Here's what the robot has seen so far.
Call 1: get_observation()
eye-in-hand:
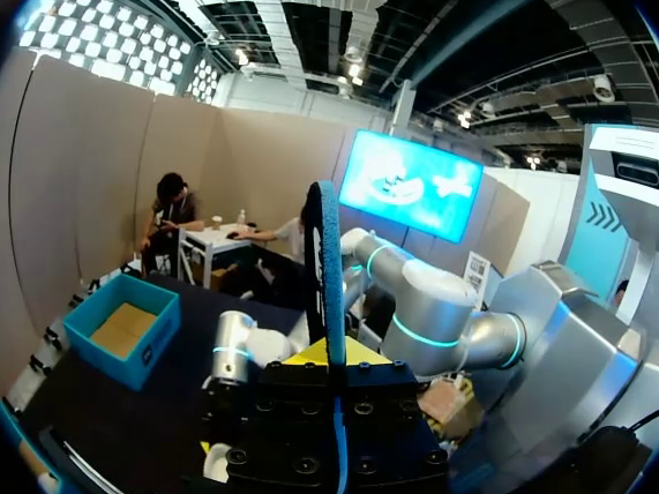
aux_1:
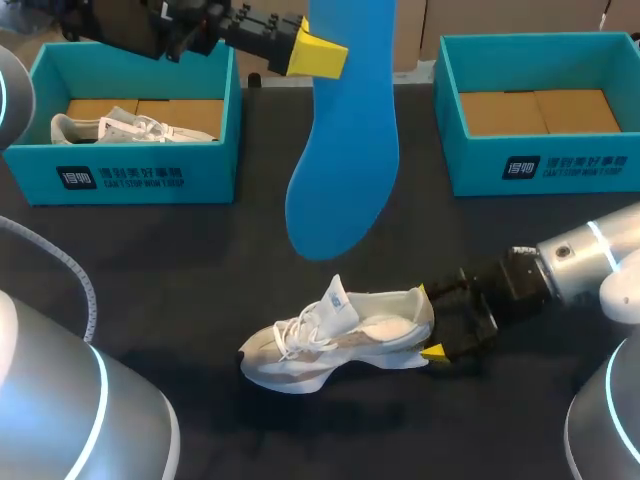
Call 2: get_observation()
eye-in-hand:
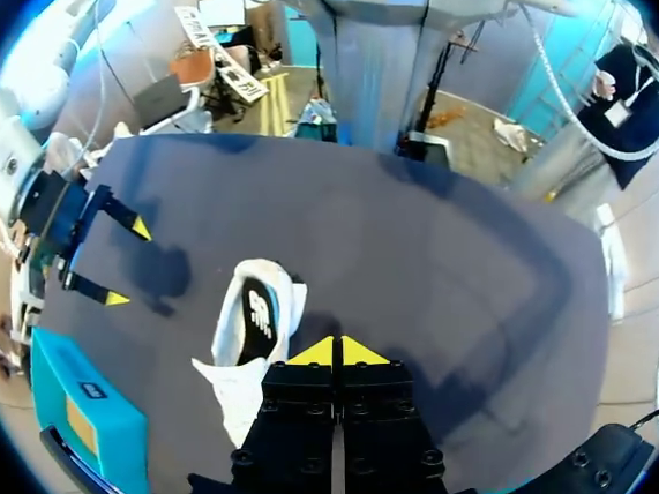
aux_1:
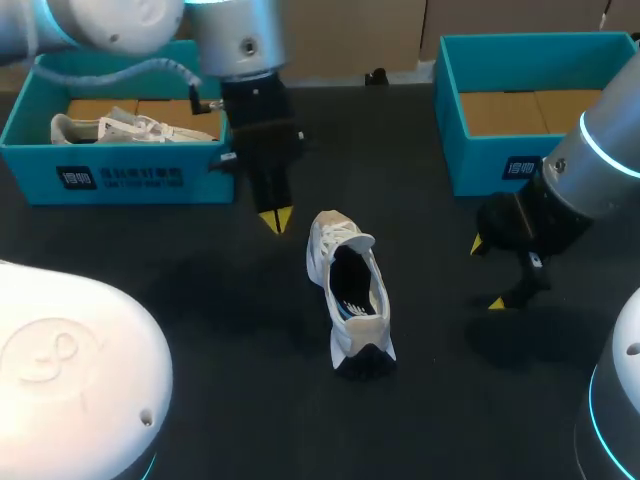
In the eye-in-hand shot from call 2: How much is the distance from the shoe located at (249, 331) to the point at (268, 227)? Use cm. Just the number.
18
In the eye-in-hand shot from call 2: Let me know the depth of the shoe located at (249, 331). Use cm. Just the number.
29
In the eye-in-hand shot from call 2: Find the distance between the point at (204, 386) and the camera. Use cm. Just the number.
31
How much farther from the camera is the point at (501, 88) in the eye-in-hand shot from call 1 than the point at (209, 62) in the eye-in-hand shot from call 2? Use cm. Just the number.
296
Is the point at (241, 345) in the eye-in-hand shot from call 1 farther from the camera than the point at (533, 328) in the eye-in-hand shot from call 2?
Yes.
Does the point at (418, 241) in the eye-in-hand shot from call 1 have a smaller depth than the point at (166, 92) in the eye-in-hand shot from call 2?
No.
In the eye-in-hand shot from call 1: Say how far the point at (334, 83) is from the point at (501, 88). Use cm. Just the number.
507
